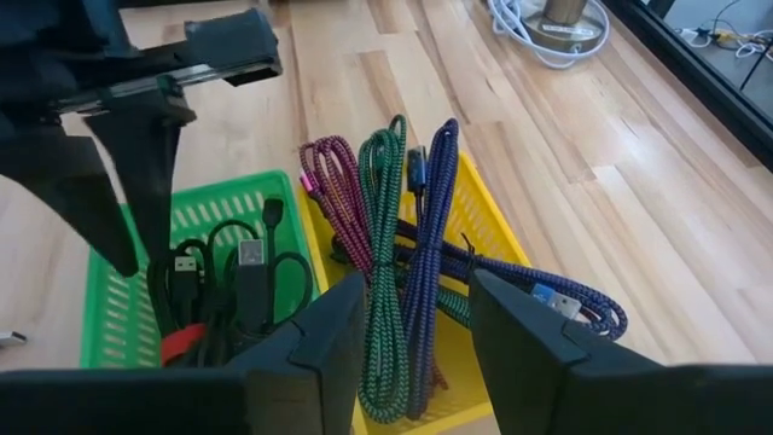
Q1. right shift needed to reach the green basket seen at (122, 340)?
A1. No

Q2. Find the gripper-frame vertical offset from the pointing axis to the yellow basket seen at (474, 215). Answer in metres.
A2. Move the gripper 0.029 m down.

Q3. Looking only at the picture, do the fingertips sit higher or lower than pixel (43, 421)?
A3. The fingertips are higher in the picture.

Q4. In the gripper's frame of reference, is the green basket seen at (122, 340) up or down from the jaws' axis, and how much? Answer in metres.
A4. It's 0.075 m down in the gripper's frame.

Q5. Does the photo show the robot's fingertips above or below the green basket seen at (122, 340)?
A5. In the photo, the robot's fingertips are above the green basket seen at (122, 340).

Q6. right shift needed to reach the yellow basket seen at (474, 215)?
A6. Yes

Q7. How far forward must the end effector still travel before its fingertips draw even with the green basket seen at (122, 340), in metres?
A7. Looks like 0.074 m.

